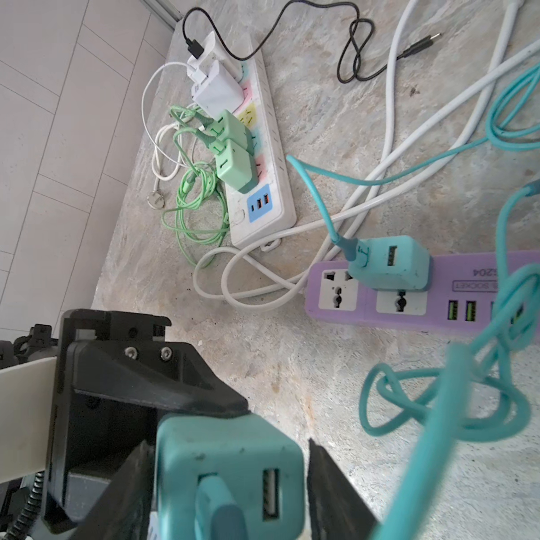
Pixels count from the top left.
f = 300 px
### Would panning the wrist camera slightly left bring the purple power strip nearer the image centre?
No

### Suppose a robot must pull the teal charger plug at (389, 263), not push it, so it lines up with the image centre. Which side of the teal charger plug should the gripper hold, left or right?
Left

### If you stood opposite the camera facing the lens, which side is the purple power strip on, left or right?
Left

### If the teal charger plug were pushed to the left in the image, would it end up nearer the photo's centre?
Yes

